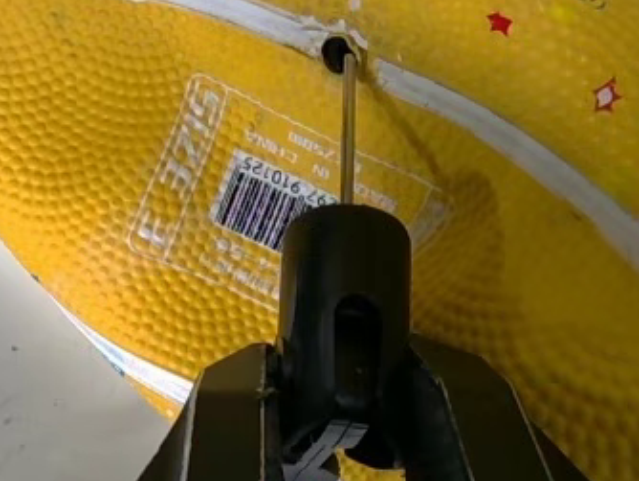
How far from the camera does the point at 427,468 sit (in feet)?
0.27

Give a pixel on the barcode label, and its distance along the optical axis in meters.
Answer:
[272,186], 0.130 meters

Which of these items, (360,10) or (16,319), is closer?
(360,10)

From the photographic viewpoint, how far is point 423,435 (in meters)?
0.08

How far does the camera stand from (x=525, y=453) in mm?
75

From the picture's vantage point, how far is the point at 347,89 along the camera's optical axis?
0.12 metres

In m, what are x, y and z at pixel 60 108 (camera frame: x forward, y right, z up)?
(0.130, -0.045, 0.023)

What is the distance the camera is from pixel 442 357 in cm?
9.2

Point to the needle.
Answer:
(349, 133)

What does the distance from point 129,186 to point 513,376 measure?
2.77 inches

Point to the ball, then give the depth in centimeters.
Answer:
(548, 246), 10.1 centimeters

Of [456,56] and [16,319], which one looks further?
[16,319]

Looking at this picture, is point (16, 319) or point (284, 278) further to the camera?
point (16, 319)

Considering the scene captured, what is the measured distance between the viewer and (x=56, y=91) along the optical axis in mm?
130

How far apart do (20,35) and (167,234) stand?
0.137 feet

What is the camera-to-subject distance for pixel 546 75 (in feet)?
0.33

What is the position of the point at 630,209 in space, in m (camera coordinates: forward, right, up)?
(0.093, 0.037, 0.003)

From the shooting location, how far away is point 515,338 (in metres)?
0.10

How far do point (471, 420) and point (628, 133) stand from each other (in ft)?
0.13

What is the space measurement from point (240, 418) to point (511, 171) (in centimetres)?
5.2
